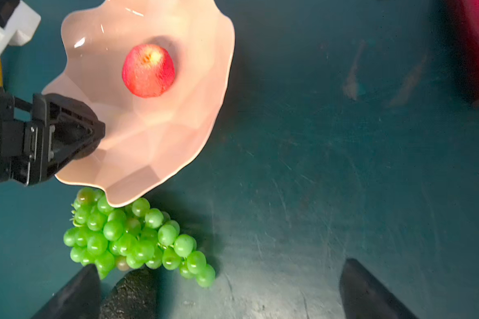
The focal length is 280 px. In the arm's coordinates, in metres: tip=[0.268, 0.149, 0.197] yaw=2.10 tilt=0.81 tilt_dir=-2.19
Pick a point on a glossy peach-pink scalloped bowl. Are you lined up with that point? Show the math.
Glossy peach-pink scalloped bowl: at (159, 140)
Spot straight below the gripper: (285, 232)
Error right in the picture ≈ -0.135 m
Error up in the picture ≈ 0.092 m
Picture right, in the arm's axes = (cos(yaw), sin(yaw)) = (cos(2.10), sin(2.10)) = (-0.505, 0.863)
Picture up, in the arm's axes = (-sin(yaw), cos(yaw)) = (-0.863, -0.505)
Move = error right · picture right + error up · picture up = -0.135 · (-0.505, 0.863) + 0.092 · (-0.863, -0.505) = (-0.011, -0.163) m
New position = tip + move = (0.268, 0.149) + (-0.011, -0.163) = (0.257, -0.014) m
Length of the move = √((-0.011)² + (-0.163)²) = 0.163 m
Lined up (within 0.02 m)? 0.163 ≥ 0.02, so no
